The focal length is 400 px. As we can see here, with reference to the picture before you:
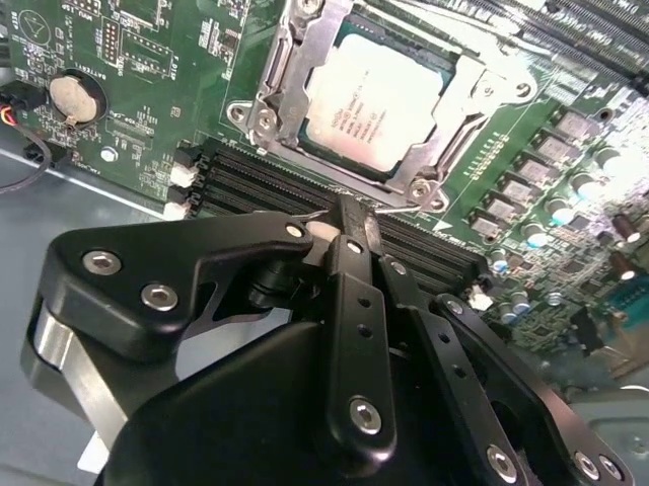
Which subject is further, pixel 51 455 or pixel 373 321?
pixel 51 455

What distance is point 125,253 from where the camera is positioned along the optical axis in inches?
2.94

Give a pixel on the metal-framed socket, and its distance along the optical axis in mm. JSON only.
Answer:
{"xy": [266, 96], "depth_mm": 156}

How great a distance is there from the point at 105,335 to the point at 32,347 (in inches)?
0.80

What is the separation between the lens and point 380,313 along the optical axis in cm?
9.1

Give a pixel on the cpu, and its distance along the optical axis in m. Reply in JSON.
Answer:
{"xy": [377, 101], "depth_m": 0.148}

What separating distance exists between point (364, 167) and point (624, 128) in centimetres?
9.8

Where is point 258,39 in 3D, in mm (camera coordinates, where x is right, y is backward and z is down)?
(-24, -148, -75)

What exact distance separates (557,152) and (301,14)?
10.7 cm

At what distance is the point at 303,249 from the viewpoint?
112 millimetres

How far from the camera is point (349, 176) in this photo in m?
0.18

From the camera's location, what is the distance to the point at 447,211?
7.18 inches

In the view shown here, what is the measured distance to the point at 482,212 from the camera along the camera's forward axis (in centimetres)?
17.8

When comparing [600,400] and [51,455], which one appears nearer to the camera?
[51,455]

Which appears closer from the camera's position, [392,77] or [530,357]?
[392,77]

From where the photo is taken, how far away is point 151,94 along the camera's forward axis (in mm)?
168

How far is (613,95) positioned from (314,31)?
0.11 meters

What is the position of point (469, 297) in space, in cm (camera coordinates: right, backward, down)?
(7.1, -19.3, 2.7)

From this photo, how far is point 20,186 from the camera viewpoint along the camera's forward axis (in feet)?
0.57
